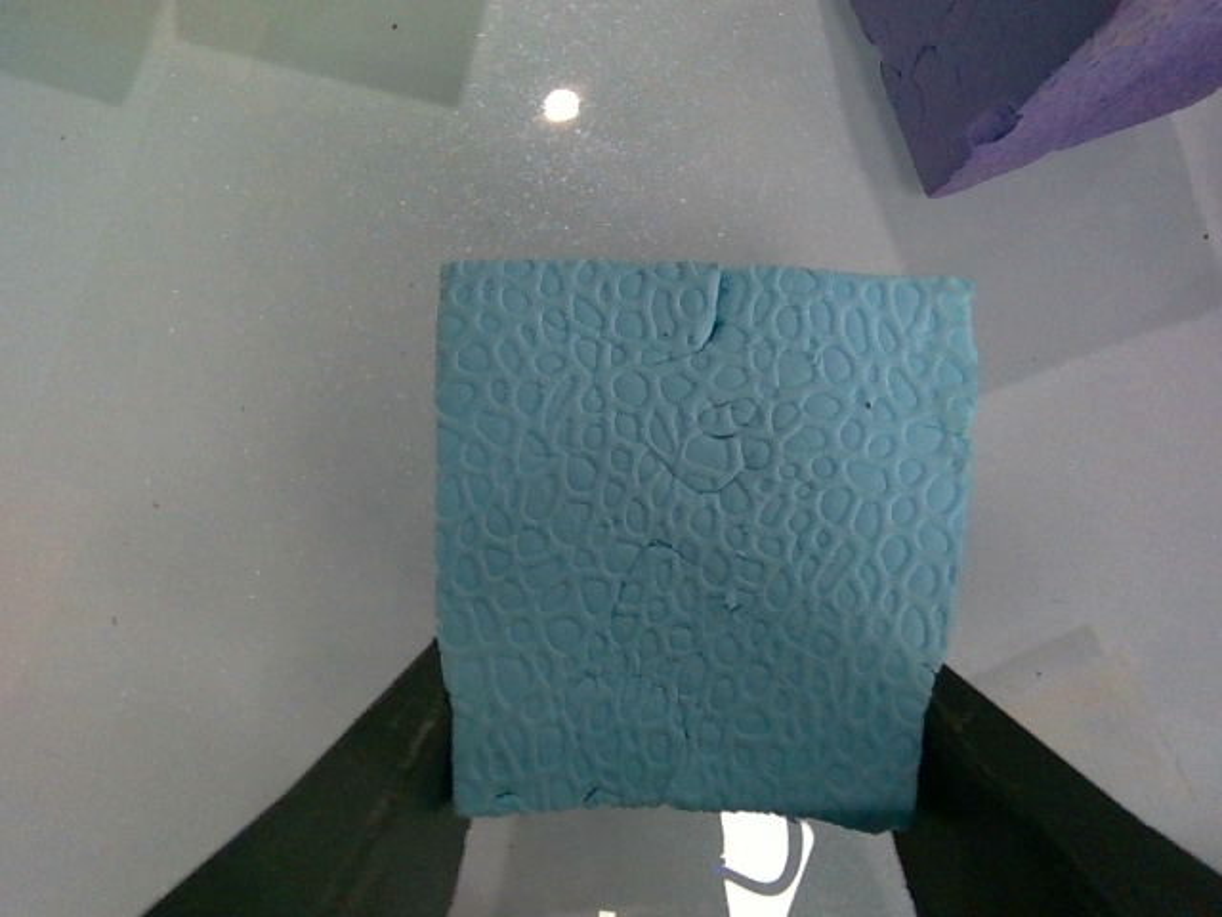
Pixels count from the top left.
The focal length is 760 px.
[INFO] distance camera to the blue block: 3.1 inches
[INFO] the blue block measured width: 2.1 inches
